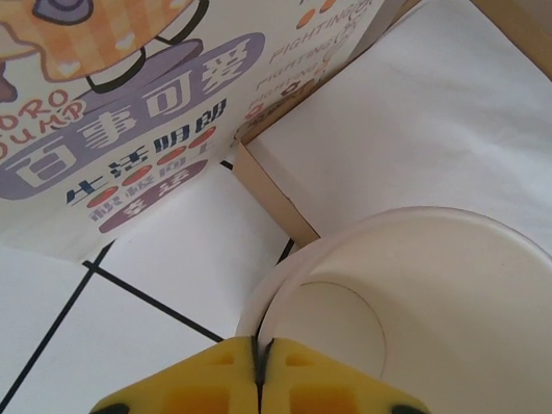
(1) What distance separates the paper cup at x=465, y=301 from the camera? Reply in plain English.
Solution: The camera is 130 mm from the paper cup at x=465, y=301.
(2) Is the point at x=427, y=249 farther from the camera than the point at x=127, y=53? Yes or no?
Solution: yes
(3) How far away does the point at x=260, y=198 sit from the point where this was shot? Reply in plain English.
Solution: The depth is 262 mm.
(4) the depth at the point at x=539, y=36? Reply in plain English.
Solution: It's about 287 mm away.
